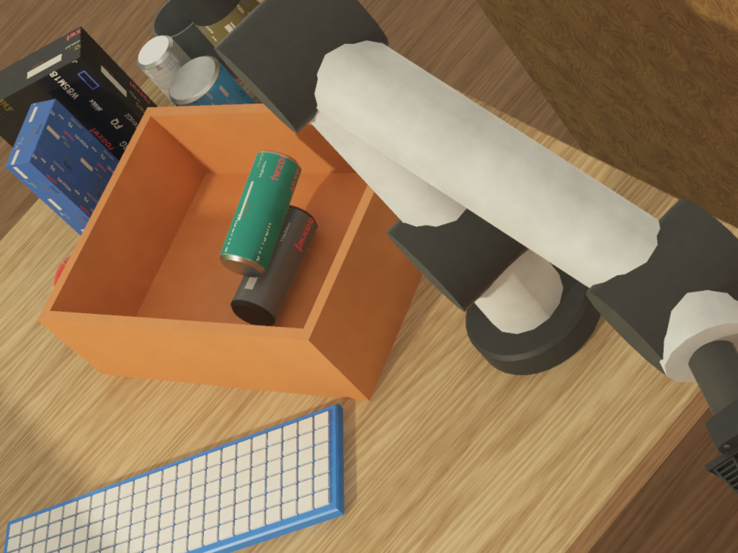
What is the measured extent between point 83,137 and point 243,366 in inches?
17.16

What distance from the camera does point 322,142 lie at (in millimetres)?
2006

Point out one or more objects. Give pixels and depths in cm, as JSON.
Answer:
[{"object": "keyboard", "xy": [205, 497], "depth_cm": 185.5}, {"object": "can", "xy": [279, 273], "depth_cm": 195.2}]

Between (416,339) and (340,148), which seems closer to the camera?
(340,148)

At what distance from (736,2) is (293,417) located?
0.679 meters

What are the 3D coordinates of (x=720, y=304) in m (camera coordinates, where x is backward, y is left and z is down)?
(-1.460, -0.289, 0.023)

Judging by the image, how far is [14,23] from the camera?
438.3 cm

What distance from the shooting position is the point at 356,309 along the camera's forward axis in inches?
71.15

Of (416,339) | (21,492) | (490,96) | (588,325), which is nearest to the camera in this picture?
(588,325)

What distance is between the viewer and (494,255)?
5.338 ft

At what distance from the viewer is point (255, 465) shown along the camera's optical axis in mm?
1840

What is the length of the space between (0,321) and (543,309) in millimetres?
826

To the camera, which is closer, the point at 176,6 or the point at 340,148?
the point at 340,148

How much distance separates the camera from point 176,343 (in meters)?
1.894

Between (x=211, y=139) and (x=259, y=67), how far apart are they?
587 millimetres

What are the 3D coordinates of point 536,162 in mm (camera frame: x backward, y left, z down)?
(-1508, -142, -97)

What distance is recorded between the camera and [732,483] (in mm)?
1423

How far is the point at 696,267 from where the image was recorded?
1.465m
